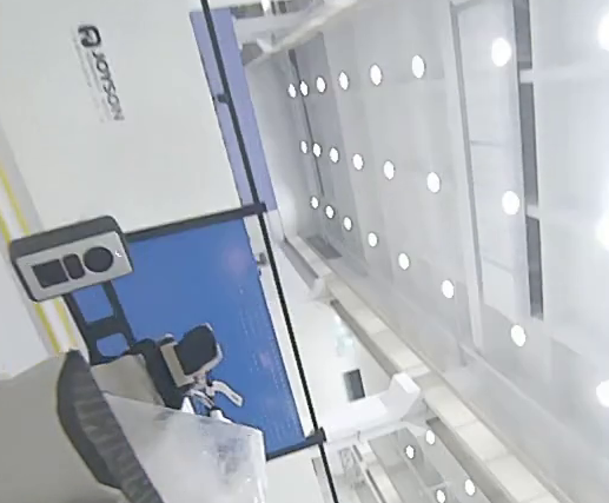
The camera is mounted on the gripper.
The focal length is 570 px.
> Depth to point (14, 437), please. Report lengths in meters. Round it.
0.10 m, roughly.
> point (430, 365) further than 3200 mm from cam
yes
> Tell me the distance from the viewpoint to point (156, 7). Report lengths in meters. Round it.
The depth is 2.71 m.
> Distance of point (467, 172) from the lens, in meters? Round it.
Roughly 5.94 m.
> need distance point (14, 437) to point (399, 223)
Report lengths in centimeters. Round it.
Somewhere around 725 cm.
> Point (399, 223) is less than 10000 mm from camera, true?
yes
